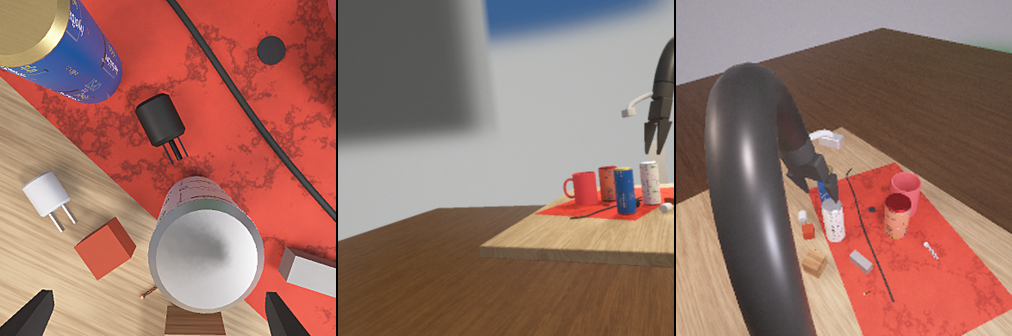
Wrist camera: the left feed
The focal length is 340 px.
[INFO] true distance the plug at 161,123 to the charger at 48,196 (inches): 4.1
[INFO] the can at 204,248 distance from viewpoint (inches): 5.9
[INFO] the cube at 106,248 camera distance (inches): 10.1
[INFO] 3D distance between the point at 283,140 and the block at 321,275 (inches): 4.3
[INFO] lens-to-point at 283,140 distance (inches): 10.9
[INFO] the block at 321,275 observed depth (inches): 10.1
